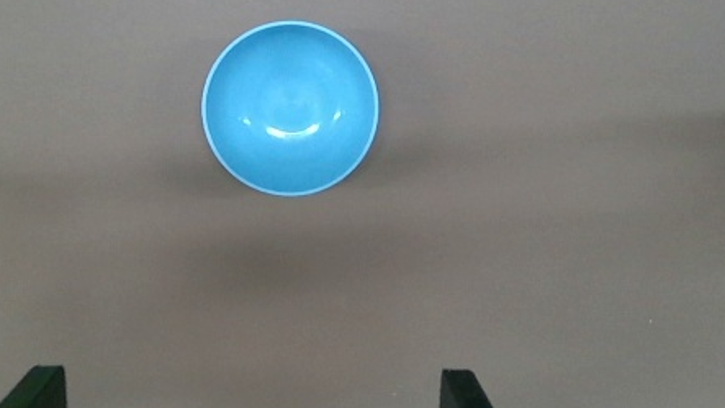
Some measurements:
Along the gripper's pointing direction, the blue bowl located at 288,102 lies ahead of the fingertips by 364mm.
